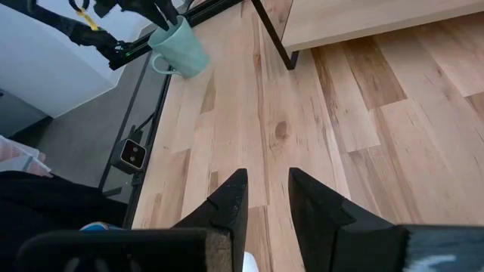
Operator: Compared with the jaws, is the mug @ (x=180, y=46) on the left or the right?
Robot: Left, I think.
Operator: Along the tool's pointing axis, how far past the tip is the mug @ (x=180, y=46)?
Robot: I'd say 408 mm.
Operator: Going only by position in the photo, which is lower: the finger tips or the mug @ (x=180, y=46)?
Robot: The finger tips are lower in the photo.
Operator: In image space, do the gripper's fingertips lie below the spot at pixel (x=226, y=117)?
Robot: Yes.
